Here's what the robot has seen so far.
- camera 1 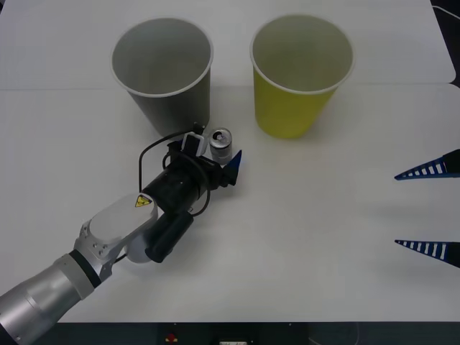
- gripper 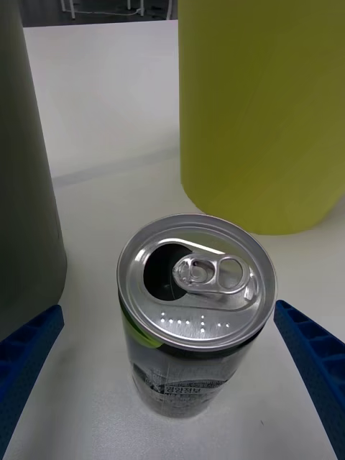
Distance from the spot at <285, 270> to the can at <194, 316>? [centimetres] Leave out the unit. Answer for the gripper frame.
16.3
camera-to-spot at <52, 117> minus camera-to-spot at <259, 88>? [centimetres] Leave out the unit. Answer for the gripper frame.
21.5
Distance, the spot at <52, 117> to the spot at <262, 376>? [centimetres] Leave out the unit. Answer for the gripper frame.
38.6
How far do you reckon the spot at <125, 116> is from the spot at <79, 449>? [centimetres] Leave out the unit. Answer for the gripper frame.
37.0
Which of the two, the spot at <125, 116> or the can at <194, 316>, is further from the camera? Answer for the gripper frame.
spot at <125, 116>
